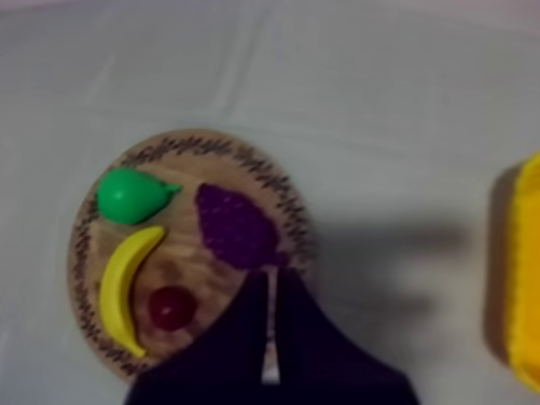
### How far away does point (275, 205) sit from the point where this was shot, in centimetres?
43.6 cm

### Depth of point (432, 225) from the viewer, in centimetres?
40.1 cm

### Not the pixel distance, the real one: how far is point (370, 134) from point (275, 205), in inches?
5.1 in

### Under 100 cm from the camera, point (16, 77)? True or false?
true

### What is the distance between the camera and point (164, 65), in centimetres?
54.1 cm

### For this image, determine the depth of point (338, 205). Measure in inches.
17.0 in

